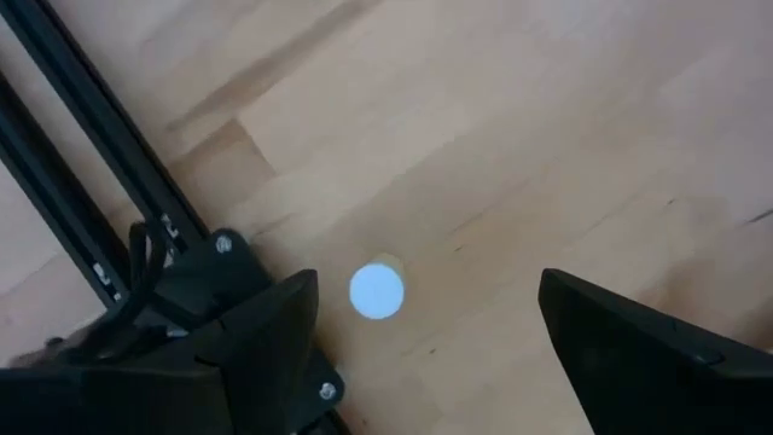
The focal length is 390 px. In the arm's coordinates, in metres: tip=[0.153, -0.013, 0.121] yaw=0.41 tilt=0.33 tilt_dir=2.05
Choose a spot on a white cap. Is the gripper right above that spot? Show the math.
White cap: at (377, 285)
Spot straight below the gripper: (412, 248)
Offset right in the picture ≈ -0.019 m
Offset up in the picture ≈ -0.013 m
Picture right, in the arm's axes = (cos(yaw), sin(yaw)) = (cos(0.41), sin(0.41)) = (0.917, 0.399)
Picture up, in the arm's axes = (-sin(yaw), cos(yaw)) = (-0.399, 0.917)
Move = offset right × picture right + offset up × picture up = -0.019 × (0.917, 0.399) + (-0.013) × (-0.399, 0.917) = (-0.012, -0.020) m
Goal = tip + move = (0.153, -0.013) + (-0.012, -0.020) = (0.141, -0.033) m
Length of the move = √((-0.012)² + (-0.020)²) = 0.023 m
Lined up (within 0.02 m)? 0.023 ≥ 0.02, so no
